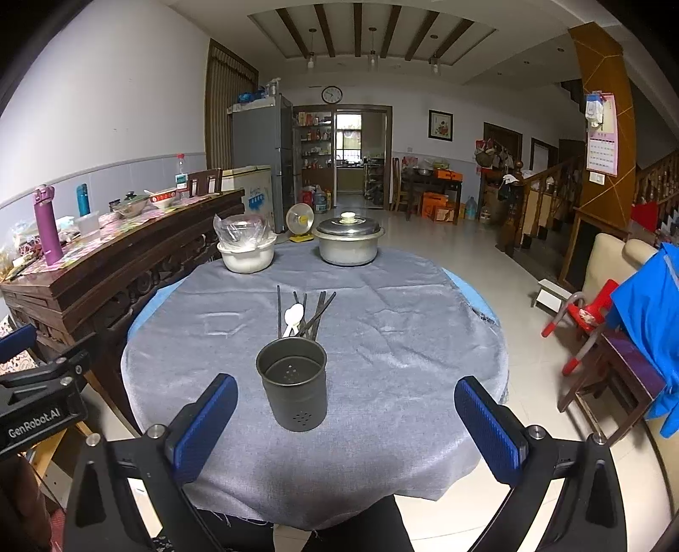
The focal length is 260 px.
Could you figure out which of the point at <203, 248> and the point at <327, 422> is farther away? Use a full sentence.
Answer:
Between the point at <203, 248> and the point at <327, 422>, the greater distance from the camera belongs to the point at <203, 248>.
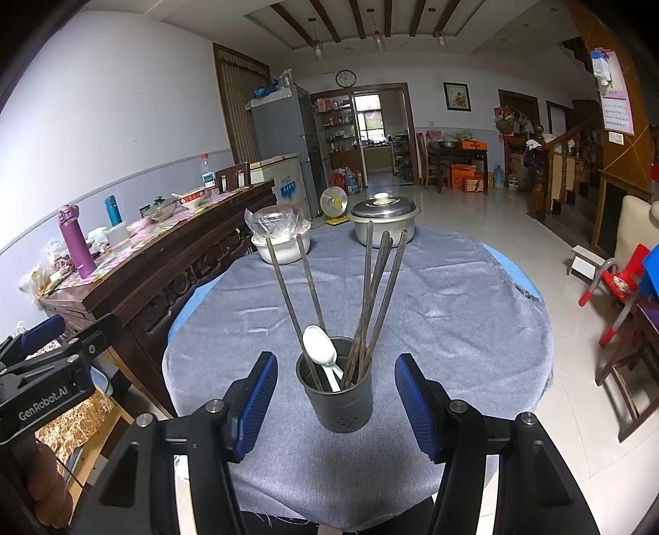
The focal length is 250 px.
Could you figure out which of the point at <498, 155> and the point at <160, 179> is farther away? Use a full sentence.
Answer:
Between the point at <498, 155> and the point at <160, 179>, the greater distance from the camera belongs to the point at <498, 155>.
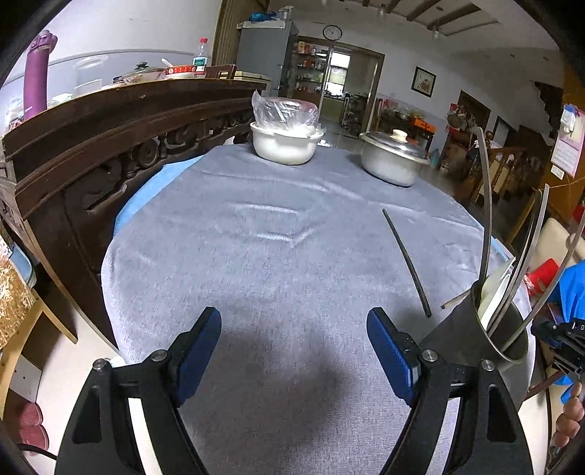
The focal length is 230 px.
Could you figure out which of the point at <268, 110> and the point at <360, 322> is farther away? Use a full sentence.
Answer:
Between the point at <268, 110> and the point at <360, 322>, the greater distance from the camera belongs to the point at <268, 110>.
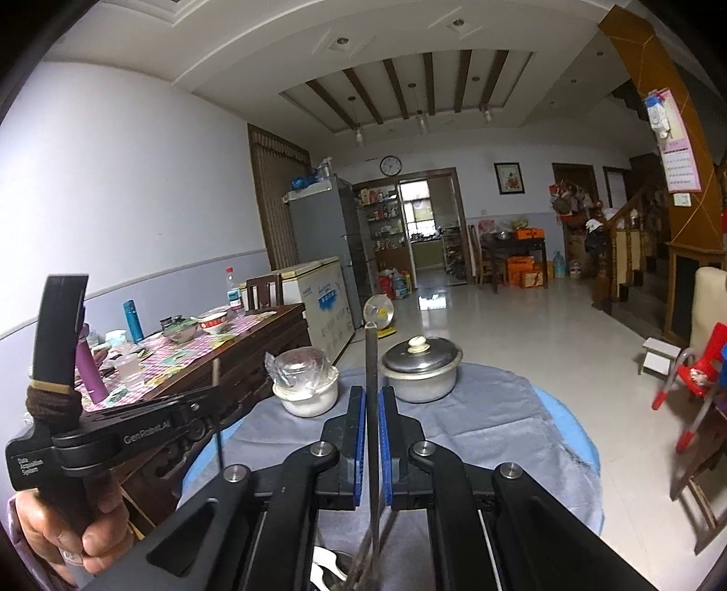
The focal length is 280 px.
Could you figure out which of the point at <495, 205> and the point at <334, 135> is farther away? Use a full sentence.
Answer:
Between the point at <495, 205> and the point at <334, 135>, the greater distance from the camera belongs to the point at <495, 205>.
